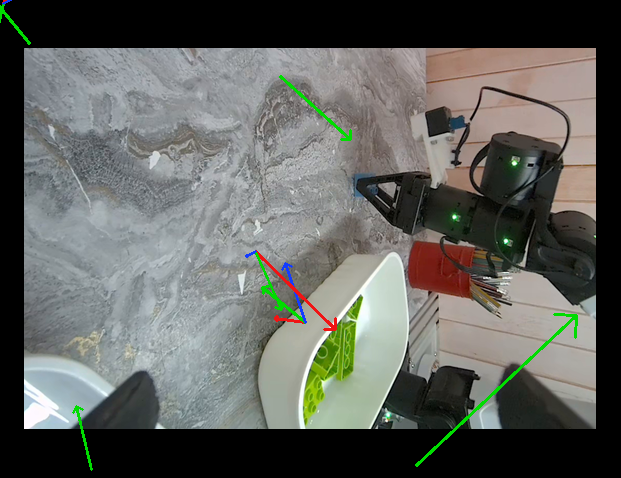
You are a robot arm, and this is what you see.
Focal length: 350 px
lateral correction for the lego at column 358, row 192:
right: 2.1 inches
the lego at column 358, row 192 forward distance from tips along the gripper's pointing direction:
15.2 inches
